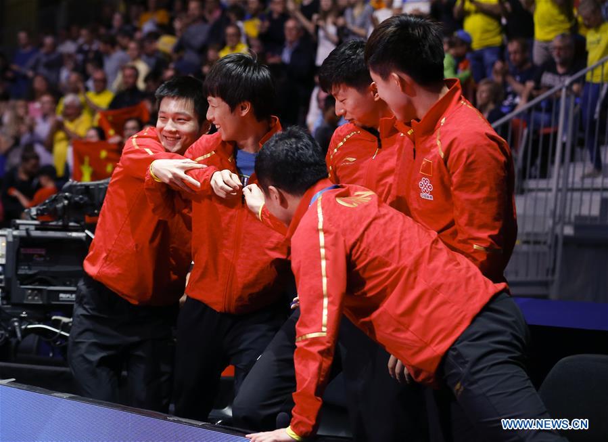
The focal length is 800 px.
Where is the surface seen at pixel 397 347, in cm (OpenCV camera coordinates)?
(29, 40, 251)

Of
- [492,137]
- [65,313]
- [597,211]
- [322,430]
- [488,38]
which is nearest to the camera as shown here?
[492,137]

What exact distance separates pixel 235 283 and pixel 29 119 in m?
9.12

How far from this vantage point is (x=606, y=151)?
255 inches

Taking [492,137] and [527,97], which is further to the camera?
[527,97]

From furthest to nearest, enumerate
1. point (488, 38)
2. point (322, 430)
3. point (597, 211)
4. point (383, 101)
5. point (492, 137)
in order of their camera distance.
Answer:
point (488, 38)
point (597, 211)
point (322, 430)
point (383, 101)
point (492, 137)

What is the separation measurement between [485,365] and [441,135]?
0.83 m

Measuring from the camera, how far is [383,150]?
327cm

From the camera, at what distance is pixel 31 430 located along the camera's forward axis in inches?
110

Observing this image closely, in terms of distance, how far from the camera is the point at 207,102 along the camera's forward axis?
12.3 ft

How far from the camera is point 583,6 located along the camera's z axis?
722cm

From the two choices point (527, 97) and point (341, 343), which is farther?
point (527, 97)

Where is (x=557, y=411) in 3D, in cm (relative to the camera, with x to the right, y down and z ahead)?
(89, 67, 279)

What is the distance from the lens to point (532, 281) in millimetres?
6512

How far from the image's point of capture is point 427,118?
2.83m

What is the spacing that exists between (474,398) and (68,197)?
288 cm

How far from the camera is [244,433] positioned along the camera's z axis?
8.30ft

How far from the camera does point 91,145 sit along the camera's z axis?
9.47 meters

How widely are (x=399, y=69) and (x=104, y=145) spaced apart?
279 inches

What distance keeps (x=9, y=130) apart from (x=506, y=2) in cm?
729

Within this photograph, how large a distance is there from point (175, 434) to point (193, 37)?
9.23 meters

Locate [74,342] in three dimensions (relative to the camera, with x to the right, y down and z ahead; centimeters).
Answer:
(-107, 57, 375)
